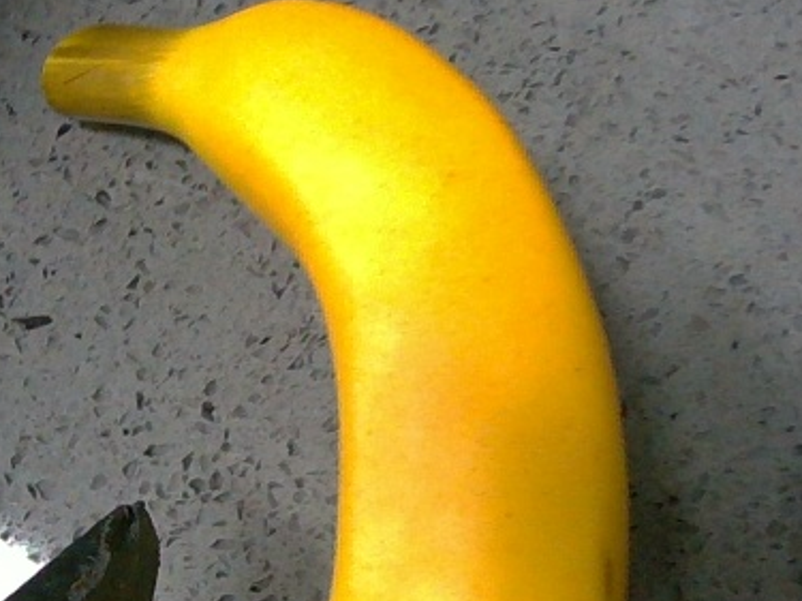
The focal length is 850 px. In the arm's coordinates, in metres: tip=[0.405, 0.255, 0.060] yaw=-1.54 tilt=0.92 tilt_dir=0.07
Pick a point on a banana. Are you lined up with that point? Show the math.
Banana: pixel (448, 409)
Where the gripper would land if lowered vertically: (472, 522)
Offset right in the picture ≈ -0.003 m
Offset up in the picture ≈ 0.012 m
Picture right, in the arm's axes = (cos(yaw), sin(yaw)) = (cos(-1.54), sin(-1.54)) = (0.031, -1.000)
Picture up, in the arm's axes = (-sin(yaw), cos(yaw)) = (1.000, 0.031)
Move = offset right × picture right + offset up × picture up = -0.003 × (0.031, -1.000) + 0.012 × (1.000, 0.031) = (0.012, 0.003) m
Goal = tip + move = (0.405, 0.255) + (0.012, 0.003) = (0.417, 0.258) m
Length of the move = √(0.012² + 0.003²) = 0.012 m
Lined up (within 0.02 m)? 0.012 < 0.02, so yes
